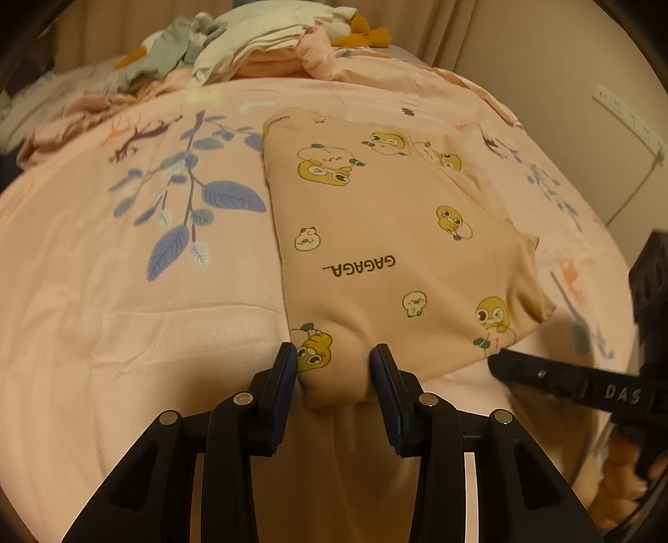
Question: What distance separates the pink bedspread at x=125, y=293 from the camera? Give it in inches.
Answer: 4.3

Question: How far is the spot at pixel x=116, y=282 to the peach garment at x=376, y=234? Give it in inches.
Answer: 6.1

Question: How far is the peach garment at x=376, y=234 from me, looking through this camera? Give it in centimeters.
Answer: 13.5

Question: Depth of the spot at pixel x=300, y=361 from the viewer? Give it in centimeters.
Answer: 10.9

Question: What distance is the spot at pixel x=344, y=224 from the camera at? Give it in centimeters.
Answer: 13.7

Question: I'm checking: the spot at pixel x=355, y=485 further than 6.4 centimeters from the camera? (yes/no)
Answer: yes

